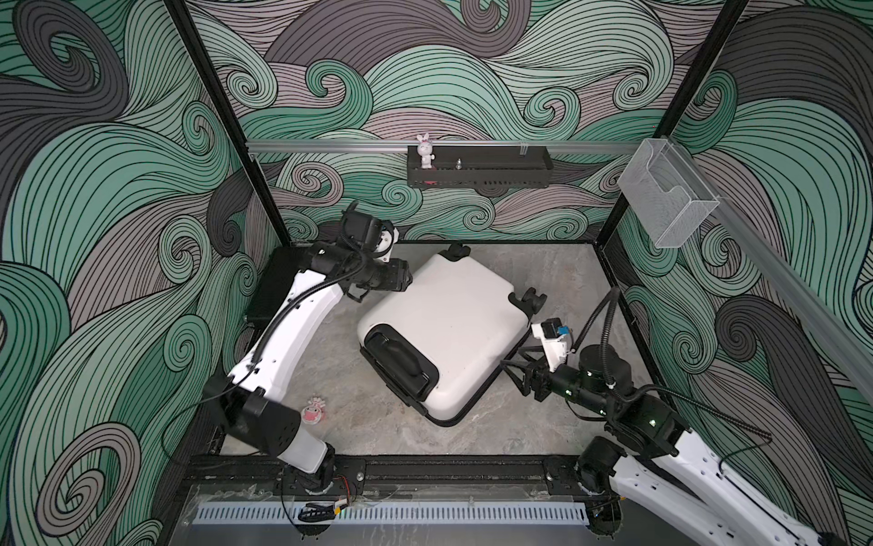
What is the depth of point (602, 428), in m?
0.82
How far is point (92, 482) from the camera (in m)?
0.56
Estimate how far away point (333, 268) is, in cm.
49.8
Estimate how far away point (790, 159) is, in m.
0.62
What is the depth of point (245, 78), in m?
0.84
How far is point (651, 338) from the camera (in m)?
1.01
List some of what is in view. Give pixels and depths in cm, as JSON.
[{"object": "black base rail", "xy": [356, 475], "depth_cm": 74.4}, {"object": "white slotted cable duct", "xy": [277, 512], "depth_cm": 70.9}, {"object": "white pink bunny figurine", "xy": [424, 147], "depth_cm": 90.1}]
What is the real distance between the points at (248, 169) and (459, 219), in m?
0.70
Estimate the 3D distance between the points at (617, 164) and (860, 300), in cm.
64.2
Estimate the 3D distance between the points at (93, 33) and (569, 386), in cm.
101.0
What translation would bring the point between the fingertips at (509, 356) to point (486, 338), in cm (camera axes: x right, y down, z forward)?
-4.0, -2.8, 4.5
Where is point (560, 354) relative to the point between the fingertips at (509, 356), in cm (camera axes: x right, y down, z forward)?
7.3, -2.5, -8.8
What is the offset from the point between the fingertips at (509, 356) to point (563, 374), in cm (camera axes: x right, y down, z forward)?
7.2, 0.6, -10.0
